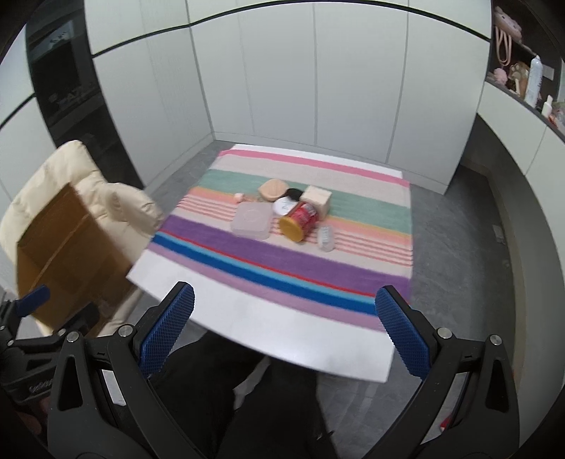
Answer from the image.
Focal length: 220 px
Let me know the depth of the spot at pixel (230,340).
33.8 cm
Find the distance between the spot at pixel (263,196) and the camera.
50.8 cm
Find the depth of the spot at pixel (363,232).
43.6 cm
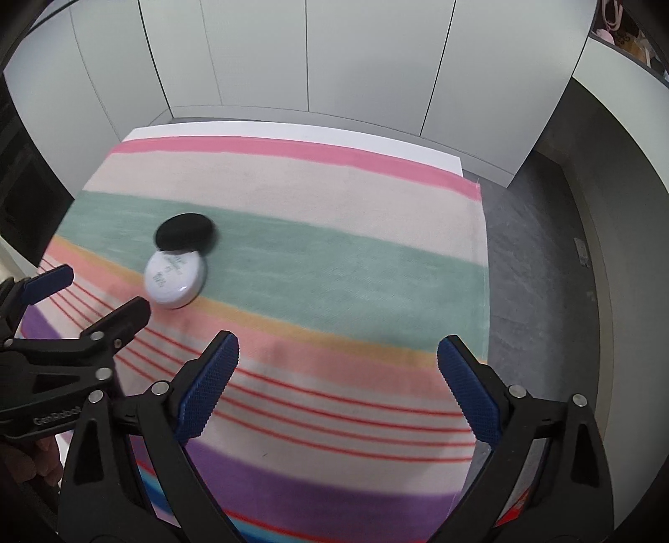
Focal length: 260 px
Let me know the depth of the spot at pixel (517,257).
76.5 cm
Find the distance between the spot at pixel (401,396) and the camera.
15.7 cm
Find the depth of the spot at pixel (290,62).
75.6 cm
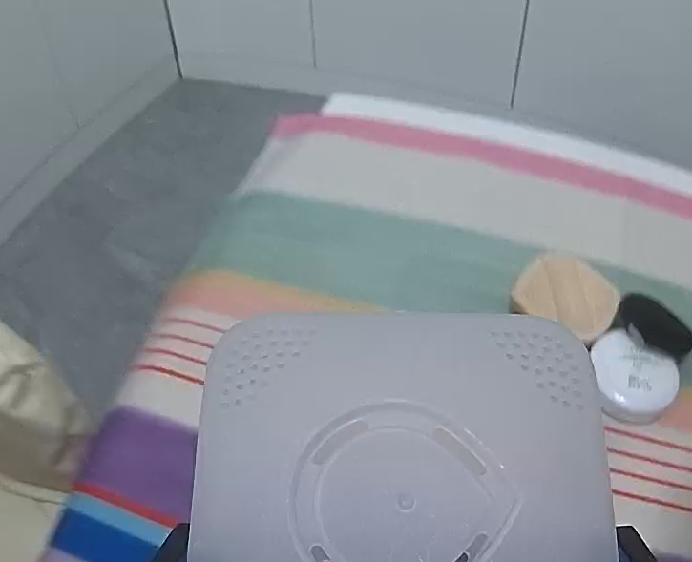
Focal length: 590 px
Let me know the depth of the spot at pixel (130,239).
111.0 cm
Find the distance between the spot at pixel (479,292) and the camera.
36.2 cm
Find the depth of the spot at pixel (214,334).
35.1 cm
